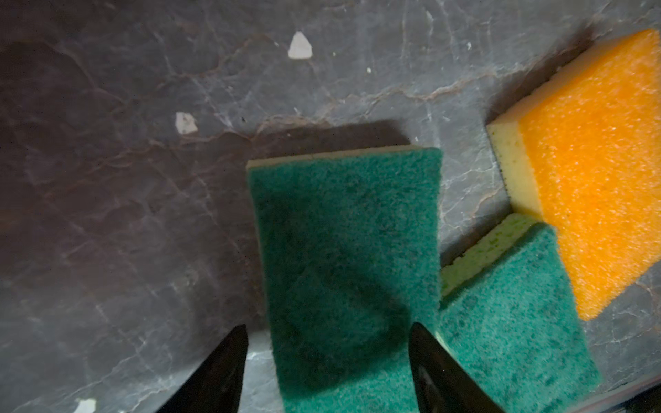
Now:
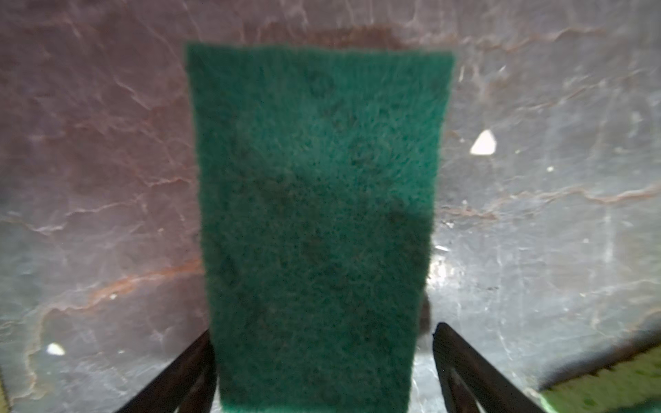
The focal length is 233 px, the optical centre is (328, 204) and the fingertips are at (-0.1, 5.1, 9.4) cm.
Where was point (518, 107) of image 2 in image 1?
[323, 7]
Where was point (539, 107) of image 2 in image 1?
[343, 7]
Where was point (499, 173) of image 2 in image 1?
[322, 77]
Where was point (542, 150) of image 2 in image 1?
[357, 51]
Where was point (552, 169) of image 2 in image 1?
[371, 70]
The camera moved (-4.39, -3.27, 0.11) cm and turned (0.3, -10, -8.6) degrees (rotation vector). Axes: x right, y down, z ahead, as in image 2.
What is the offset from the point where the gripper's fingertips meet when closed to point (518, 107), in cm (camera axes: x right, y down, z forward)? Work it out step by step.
In image 1: (323, 7)
Lens distortion: small
With the camera's turn undone = (323, 7) rotated by (-0.3, 10, 8.6) degrees = (394, 9)
Parallax in x = 394 − 518 = -124 px
Pixels from centre = 394 − 328 = 66 px
Depth = (focal length × move right − pixels from centre × move ahead) ÷ parallax = (233 × (-4.39) − 66 × 0.11) ÷ (-124) = (-1022.87 − 7.26) ÷ (-124) = -1030.13 ÷ (-124) = 8.3 cm
Right of the camera ≈ 6.8 cm
Down from the camera ≈ -3.3 cm
From the fingertips = (right, down, depth) − fingertips = (6.8, -3.3, 8.3) − (-0.1, 5.1, 9.4) = (6.9, -8.4, -1.1) cm
Between the fingers? no
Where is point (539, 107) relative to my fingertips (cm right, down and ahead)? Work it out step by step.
In image 1: (343, 7)
Lens distortion: small
With the camera's turn undone = (343, 7) rotated by (-0.3, 10, 8.6) degrees = (415, 9)
Parallax in x = 415 − 539 = -124 px
Pixels from centre = 415 − 328 = 87 px
Depth = (focal length × move right − pixels from centre × move ahead) ÷ parallax = (233 × (-4.39) − 87 × 0.11) ÷ (-124) = (-1022.87 − 9.57) ÷ (-124) = -1032.44 ÷ (-124) = 8.3 cm
Right of the camera ≈ 7.6 cm
Down from the camera ≈ -3.3 cm
From the fingertips = (right, down, depth) − fingertips = (7.6, -3.3, 8.3) − (-0.1, 5.1, 9.4) = (7.7, -8.4, -1.1) cm
Between the fingers? no
